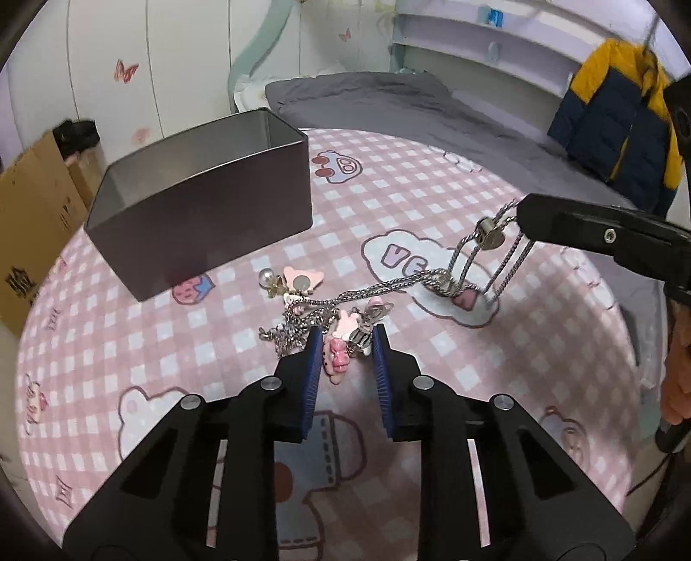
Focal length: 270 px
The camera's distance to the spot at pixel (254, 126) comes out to 192 mm.
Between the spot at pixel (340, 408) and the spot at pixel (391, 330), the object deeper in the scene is the spot at pixel (391, 330).
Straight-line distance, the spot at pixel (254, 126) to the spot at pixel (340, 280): 149 mm.
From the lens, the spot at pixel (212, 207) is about 131 mm away.
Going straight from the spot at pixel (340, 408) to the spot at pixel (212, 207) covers 123 mm.
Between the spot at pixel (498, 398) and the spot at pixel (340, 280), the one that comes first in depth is the spot at pixel (498, 398).
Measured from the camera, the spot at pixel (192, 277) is 154 mm away.
